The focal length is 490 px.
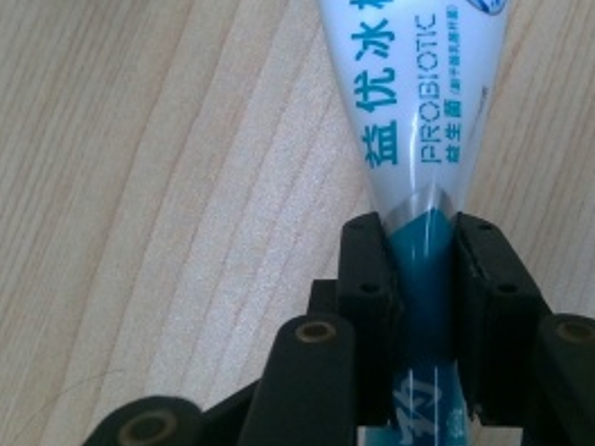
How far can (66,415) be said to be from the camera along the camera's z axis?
0.141 meters

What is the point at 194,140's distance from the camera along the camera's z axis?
0.411 ft

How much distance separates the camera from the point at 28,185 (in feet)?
0.444

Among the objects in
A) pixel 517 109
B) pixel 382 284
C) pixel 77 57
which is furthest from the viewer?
pixel 77 57

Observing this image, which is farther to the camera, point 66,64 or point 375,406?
point 66,64

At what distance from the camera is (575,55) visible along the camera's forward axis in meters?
0.105

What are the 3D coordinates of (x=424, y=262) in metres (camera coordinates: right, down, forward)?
(0.023, 0.007, 0.087)

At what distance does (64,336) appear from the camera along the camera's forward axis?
0.453 feet

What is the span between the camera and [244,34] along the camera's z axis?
12.0 cm

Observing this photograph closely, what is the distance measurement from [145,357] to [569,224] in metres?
0.113

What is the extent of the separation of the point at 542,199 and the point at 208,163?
0.268ft

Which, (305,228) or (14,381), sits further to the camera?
(14,381)

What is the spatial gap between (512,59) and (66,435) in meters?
0.151

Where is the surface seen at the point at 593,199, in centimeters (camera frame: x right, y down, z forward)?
(7.0, -0.6, 10.7)

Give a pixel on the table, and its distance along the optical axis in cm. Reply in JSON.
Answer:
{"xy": [57, 183], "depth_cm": 13.4}

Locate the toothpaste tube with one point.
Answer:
[418, 93]

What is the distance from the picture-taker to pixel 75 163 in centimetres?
13.2

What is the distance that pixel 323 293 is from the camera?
0.086 metres

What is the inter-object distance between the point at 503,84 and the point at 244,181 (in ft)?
0.218
